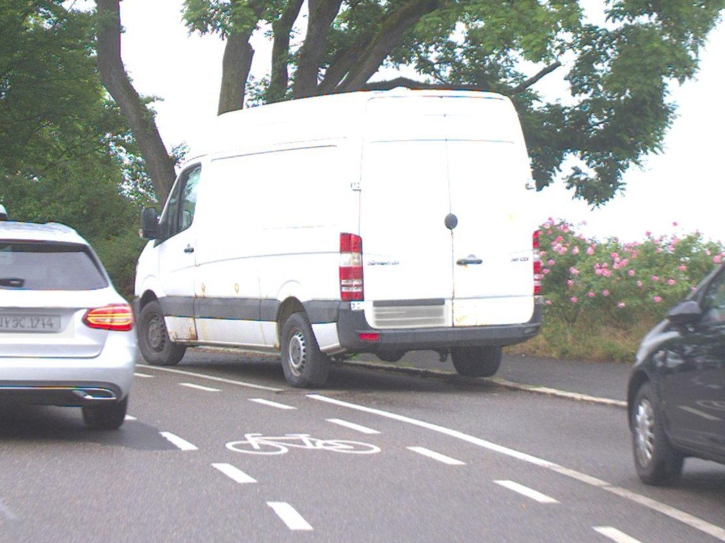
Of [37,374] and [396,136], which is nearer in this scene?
[37,374]

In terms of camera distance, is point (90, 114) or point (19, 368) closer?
point (19, 368)

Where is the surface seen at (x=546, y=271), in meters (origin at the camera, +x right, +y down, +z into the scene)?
(1.61, 0.00, 19.89)

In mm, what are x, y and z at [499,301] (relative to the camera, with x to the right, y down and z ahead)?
(1191, 255, 19648)

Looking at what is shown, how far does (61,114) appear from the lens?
134 feet

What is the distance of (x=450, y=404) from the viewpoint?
1866 centimetres

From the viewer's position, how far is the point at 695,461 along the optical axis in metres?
12.7

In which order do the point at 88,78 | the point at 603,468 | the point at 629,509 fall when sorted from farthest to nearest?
the point at 88,78 > the point at 603,468 > the point at 629,509

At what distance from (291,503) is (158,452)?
3.03 meters

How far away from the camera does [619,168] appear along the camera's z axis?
32.8 metres

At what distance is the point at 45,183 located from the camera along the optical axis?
119 feet

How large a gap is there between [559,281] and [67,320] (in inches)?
265

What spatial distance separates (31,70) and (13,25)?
2.31 metres

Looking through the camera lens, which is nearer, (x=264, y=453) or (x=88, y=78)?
(x=264, y=453)

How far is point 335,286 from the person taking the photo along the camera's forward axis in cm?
1979

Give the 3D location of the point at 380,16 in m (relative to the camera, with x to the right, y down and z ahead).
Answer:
(0.28, -3.77, 33.50)

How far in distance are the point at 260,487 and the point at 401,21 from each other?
857 inches

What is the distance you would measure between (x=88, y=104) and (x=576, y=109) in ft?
33.6

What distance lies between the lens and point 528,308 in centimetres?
1984

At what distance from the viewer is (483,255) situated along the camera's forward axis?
772 inches

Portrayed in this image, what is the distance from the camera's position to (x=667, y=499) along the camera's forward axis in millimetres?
12216

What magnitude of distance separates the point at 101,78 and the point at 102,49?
2.90ft

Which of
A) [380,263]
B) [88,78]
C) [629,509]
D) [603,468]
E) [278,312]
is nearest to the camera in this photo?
[629,509]
